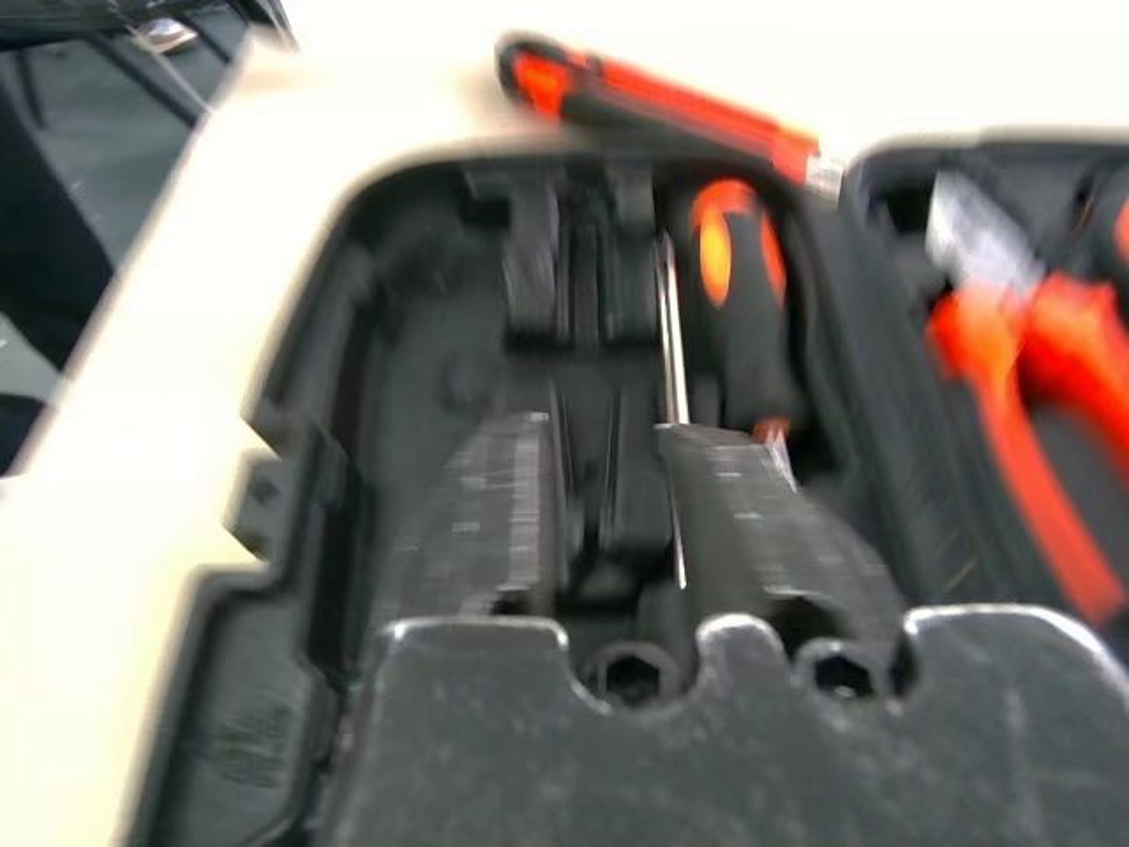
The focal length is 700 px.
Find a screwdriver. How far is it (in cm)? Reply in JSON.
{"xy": [727, 246], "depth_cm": 17.6}
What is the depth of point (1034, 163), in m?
0.197
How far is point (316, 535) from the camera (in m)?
0.139
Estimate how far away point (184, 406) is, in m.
0.185
